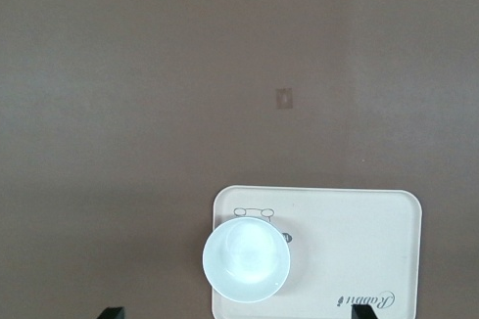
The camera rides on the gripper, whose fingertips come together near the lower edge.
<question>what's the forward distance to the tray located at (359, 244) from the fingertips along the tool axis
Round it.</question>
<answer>40 centimeters</answer>
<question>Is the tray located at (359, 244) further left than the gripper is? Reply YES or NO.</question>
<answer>NO</answer>
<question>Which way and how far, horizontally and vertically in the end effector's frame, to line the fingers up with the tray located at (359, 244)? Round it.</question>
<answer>right by 15 centimeters, down by 8 centimeters</answer>
